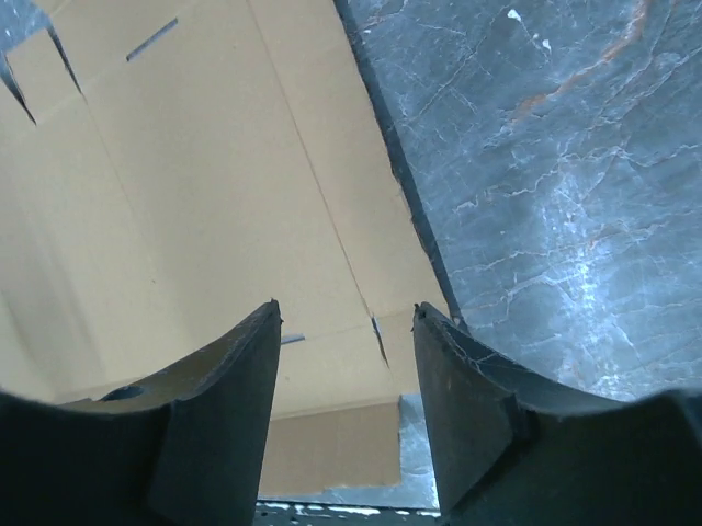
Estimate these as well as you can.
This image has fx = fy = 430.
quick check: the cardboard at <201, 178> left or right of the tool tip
For the cardboard at <201, 178>, it's left.

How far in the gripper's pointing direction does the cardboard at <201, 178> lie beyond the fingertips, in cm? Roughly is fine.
19cm along the approach axis.

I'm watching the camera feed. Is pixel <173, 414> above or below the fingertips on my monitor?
Pixel <173, 414> appears below the fingertips in the image.

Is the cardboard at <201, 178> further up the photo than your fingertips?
Yes.

